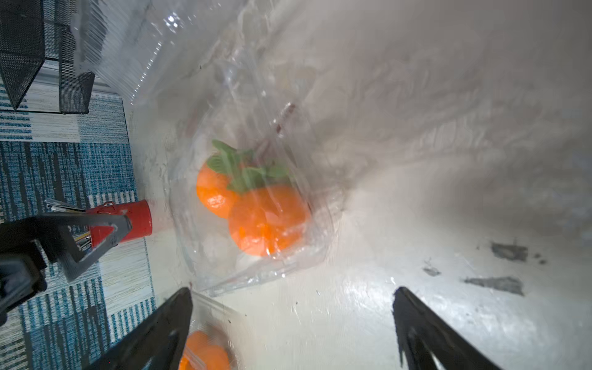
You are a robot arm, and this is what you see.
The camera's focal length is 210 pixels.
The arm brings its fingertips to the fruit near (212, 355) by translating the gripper 0.119 m to the left, 0.258 m down and 0.103 m forward.
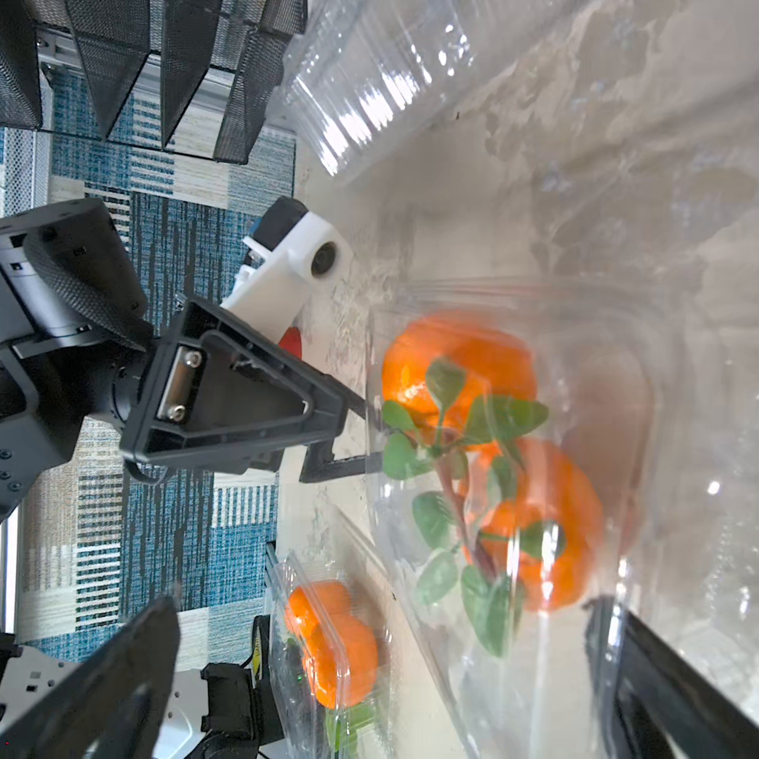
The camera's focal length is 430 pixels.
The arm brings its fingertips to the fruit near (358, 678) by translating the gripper 0.022 m to the left, 0.264 m down and 0.140 m forward.
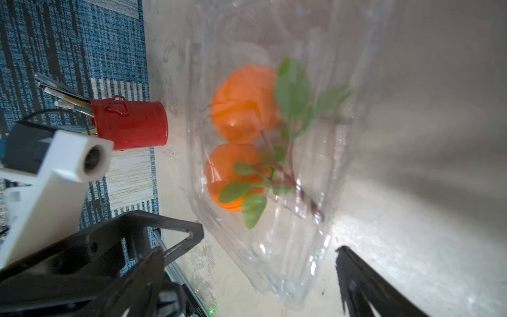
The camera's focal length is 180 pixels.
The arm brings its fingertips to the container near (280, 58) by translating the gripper 0.026 m to the right, 0.090 m up and 0.124 m forward.
